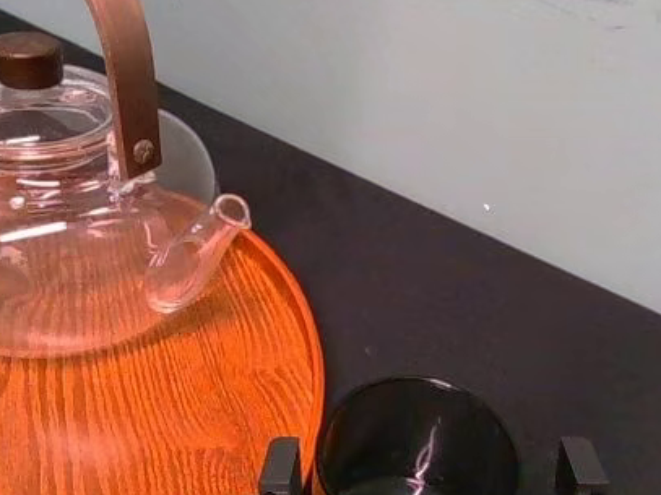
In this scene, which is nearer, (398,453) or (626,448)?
(398,453)

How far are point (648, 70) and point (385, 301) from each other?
183mm

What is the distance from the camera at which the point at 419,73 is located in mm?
404

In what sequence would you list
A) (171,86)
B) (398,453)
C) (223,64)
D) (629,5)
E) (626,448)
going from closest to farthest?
(398,453)
(626,448)
(629,5)
(223,64)
(171,86)

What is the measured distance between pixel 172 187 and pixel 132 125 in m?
0.04

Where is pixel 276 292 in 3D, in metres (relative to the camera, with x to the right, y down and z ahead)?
(-0.028, 0.024, 0.346)

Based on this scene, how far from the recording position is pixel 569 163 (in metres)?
0.36

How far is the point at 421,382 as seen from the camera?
0.22m

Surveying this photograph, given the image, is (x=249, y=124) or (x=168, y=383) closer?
(x=168, y=383)

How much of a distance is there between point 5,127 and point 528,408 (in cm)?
25.6

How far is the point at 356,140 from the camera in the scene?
18.19 inches

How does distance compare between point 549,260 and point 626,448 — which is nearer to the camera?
point 626,448

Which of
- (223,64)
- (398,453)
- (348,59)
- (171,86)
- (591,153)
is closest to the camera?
(398,453)

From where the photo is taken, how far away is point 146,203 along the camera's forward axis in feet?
0.91

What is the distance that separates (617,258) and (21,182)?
308 millimetres

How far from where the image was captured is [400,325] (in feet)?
1.09

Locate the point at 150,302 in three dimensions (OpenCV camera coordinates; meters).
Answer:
(-0.076, 0.024, 0.285)

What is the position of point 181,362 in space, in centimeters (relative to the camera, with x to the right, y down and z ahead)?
(-6.8, 5.3, 30.2)

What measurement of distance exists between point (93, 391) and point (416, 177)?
0.25 m

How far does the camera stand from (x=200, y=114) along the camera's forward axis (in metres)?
0.53

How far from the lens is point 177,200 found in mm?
288

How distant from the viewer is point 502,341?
0.33 meters

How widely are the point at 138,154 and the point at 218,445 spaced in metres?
0.12
